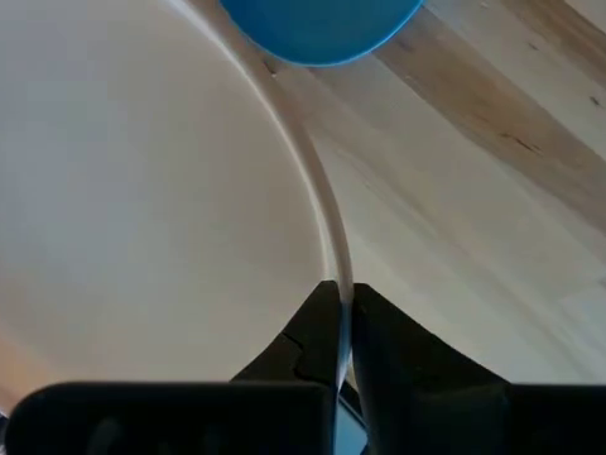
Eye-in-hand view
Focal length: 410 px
Please report the distance between the lens and the point at [554, 114]. [inches] -> 9.1 inches
From where this photo was taken, how far away is the point at [301, 230]? [inches] -> 4.5 inches
What distance separates the point at [131, 143] from the camera? [inches] -> 5.0 inches
By how much does the camera's distance to the point at [160, 373] exceed its distance to the point at [198, 111]? [inches] -> 2.1 inches
What's the distance to the point at [24, 339] from the camera position? [inches] -> 6.9 inches
